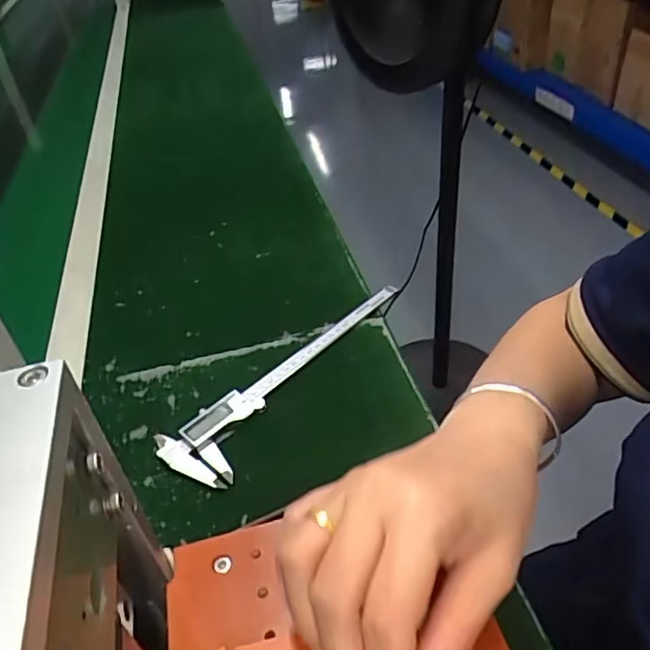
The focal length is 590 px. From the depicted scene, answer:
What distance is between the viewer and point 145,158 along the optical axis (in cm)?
137.6

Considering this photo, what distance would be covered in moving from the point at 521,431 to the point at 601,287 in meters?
0.150

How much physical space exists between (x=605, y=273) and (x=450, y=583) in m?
0.237

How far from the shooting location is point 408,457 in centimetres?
23.3

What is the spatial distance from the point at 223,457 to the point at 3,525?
31.0cm

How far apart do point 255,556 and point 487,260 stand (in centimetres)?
125.8

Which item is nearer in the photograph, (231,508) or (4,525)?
(4,525)

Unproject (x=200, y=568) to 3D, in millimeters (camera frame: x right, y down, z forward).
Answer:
(-60, 118, 284)

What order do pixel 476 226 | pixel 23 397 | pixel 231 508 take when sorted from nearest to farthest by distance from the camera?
pixel 23 397, pixel 231 508, pixel 476 226

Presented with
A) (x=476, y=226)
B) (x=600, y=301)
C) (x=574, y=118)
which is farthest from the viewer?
(x=574, y=118)

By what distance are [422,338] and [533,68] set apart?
1.589m

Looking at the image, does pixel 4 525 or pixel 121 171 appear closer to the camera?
pixel 4 525

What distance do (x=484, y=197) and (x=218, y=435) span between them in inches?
40.66

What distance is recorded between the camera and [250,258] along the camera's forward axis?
2.265 ft

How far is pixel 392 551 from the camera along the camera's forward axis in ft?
0.679

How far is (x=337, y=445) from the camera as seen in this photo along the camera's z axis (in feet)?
1.534

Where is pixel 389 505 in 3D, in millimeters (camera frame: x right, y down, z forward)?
(24, 66, 216)

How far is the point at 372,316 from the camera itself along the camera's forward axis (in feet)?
1.930

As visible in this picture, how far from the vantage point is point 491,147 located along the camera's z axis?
4.121 feet

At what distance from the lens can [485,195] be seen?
1329 mm

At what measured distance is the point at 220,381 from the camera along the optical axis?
540 mm

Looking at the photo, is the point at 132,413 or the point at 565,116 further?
the point at 565,116

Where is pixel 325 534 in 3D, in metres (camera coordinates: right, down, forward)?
(0.000, 0.079, 0.222)
